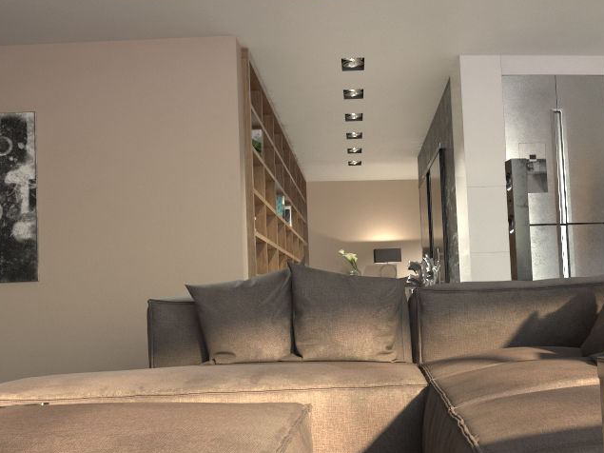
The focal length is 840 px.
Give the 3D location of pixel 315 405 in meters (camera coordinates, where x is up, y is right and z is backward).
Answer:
(-0.55, 0.04, -2.56)

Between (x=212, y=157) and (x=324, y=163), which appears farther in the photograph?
(x=324, y=163)

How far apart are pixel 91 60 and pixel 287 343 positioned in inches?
139

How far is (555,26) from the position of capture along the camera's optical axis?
581 centimetres

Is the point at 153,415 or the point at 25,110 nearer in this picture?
the point at 153,415

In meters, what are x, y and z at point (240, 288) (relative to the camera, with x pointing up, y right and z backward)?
(-0.24, -0.23, -3.20)

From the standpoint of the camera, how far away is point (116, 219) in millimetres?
5826

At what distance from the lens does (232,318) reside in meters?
3.14

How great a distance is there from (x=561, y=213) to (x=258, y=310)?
400 centimetres

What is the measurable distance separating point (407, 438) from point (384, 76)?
16.1 feet

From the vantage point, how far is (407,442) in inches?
99.1

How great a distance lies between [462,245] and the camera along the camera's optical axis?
6.70 m

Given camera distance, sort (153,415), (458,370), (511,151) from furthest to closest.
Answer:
(511,151) → (458,370) → (153,415)

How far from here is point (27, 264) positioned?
5.81m

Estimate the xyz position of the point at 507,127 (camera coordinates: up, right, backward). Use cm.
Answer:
(78, 161, -646)

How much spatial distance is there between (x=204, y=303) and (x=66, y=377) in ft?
1.85

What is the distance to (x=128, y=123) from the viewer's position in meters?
5.87

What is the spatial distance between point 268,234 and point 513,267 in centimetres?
424

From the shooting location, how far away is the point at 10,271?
5.82 meters

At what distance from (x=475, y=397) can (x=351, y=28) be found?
4.20m

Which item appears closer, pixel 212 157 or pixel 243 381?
pixel 243 381

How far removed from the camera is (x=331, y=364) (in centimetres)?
289

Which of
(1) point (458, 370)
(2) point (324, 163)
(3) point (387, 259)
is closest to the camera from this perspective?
(1) point (458, 370)
